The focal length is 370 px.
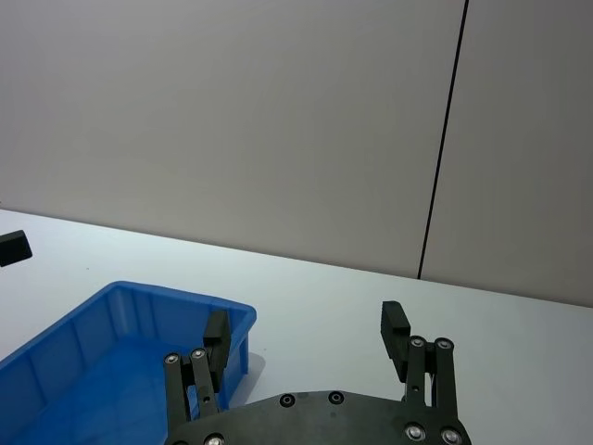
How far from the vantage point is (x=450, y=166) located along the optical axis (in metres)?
0.491

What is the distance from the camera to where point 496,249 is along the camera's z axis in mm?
519

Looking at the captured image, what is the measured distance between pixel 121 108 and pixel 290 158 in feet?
0.963

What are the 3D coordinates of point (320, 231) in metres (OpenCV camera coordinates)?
(0.040, 0.013, 0.586)

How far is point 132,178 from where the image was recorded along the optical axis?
0.644 m

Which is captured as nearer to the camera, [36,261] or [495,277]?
[495,277]

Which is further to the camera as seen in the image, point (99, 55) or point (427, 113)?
point (99, 55)

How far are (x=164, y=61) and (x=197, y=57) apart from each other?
2.21 inches

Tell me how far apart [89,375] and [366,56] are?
0.489 m

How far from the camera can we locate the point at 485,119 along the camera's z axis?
0.456 metres

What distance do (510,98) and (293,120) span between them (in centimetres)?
27.9

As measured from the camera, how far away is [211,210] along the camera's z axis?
627 millimetres

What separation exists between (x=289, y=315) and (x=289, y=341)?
0.157 ft

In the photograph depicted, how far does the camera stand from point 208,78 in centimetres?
53.6

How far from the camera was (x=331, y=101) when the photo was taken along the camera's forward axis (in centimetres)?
50.2

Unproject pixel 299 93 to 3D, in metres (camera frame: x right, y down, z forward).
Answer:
(0.006, -0.181, 0.509)

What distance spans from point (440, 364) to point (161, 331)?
13.96 inches

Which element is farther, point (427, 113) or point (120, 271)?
point (120, 271)

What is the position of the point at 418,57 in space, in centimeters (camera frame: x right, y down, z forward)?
(15.3, -20.7, 45.1)

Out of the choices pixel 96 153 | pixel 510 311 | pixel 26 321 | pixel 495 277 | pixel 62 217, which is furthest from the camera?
pixel 62 217

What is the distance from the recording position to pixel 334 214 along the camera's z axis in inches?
22.37

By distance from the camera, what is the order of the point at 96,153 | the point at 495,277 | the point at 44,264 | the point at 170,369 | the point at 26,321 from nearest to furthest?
the point at 170,369 < the point at 26,321 < the point at 495,277 < the point at 44,264 < the point at 96,153

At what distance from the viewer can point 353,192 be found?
1.786 feet
